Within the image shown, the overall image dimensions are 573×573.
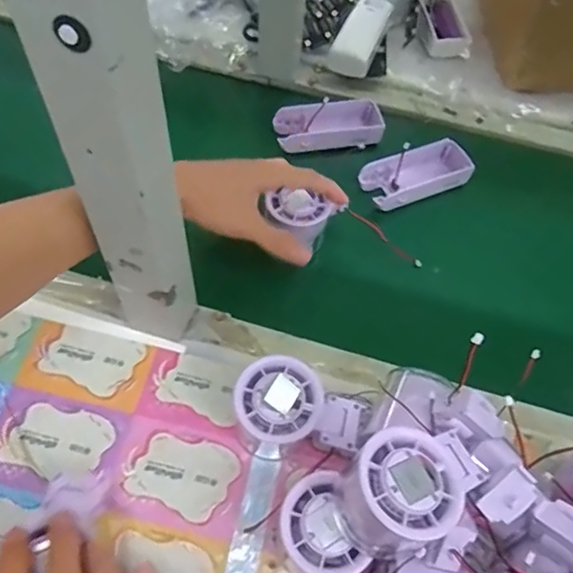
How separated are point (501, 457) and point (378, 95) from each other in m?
0.432

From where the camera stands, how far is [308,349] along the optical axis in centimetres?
45.8

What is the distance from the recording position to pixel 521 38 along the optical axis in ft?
1.927

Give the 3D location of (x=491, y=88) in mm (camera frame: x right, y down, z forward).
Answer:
(231, -224, 636)

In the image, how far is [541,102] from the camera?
622 millimetres

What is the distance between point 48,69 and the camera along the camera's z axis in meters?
0.239

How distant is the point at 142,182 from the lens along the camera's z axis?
29.0cm

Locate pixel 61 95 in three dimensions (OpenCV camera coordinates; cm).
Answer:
(-10.0, -8.5, 25.0)

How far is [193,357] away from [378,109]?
0.334 metres

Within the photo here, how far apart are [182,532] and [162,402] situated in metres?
0.090

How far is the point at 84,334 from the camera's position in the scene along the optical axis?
43.2 centimetres

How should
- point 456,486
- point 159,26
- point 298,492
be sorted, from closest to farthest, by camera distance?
point 456,486 → point 298,492 → point 159,26

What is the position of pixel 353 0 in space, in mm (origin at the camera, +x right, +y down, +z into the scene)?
(75, -322, 633)

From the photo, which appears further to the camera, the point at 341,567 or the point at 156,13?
the point at 156,13

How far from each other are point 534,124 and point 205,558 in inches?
21.15

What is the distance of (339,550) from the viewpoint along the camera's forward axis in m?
0.325

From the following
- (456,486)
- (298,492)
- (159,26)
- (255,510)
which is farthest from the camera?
(159,26)

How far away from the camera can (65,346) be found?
42.4cm

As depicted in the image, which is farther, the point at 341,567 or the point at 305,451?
the point at 305,451

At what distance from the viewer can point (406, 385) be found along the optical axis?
389 mm

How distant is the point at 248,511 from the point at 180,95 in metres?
0.462

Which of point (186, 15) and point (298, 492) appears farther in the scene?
point (186, 15)

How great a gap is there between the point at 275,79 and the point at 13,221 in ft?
1.287
